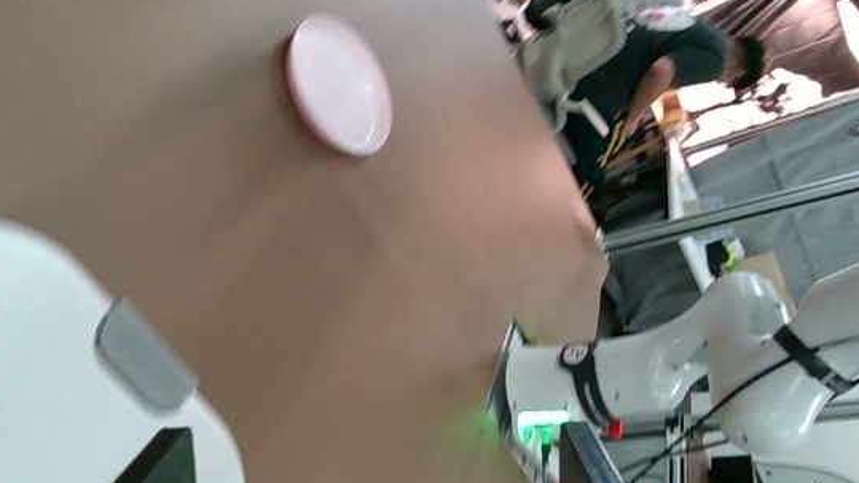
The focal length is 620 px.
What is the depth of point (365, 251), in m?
0.759
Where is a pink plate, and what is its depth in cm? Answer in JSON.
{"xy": [338, 85], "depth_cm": 79.9}
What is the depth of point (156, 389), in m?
0.326
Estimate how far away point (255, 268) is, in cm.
60.7
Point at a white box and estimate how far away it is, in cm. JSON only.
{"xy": [18, 340], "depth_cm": 27.9}
